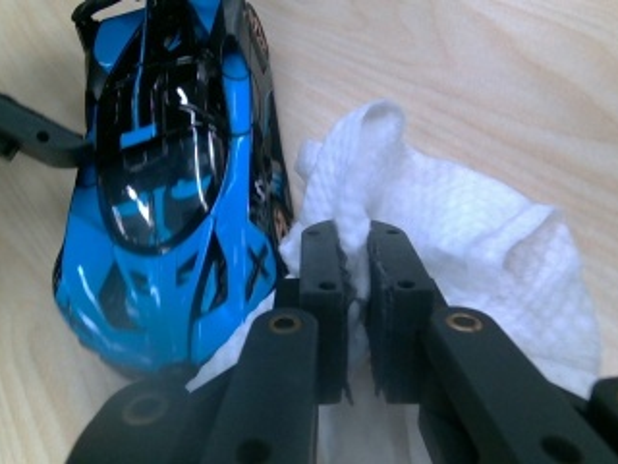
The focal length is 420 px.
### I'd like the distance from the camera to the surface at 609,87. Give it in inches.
4.8 inches.

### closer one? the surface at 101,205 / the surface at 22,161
The surface at 101,205.

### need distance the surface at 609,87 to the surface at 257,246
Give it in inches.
4.4 inches.

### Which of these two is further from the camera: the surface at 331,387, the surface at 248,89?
The surface at 248,89.

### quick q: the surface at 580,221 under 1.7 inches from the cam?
No.

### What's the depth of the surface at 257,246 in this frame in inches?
4.2 inches.

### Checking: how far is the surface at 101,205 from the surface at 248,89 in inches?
2.2 inches.

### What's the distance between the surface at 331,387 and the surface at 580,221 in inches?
3.2 inches.

